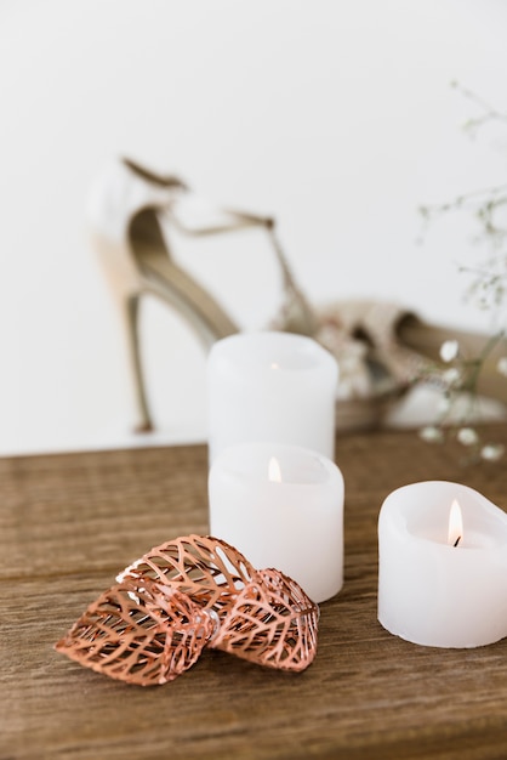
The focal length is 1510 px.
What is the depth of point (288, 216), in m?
1.140
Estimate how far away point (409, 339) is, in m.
0.903
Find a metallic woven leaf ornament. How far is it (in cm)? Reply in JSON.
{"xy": [194, 616], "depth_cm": 51.9}
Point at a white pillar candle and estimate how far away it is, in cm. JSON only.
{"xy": [282, 511], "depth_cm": 54.2}
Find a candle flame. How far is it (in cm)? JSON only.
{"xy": [455, 525], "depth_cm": 53.7}
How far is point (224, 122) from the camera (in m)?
1.129
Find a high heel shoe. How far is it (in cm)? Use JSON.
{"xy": [153, 264], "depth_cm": 89.2}
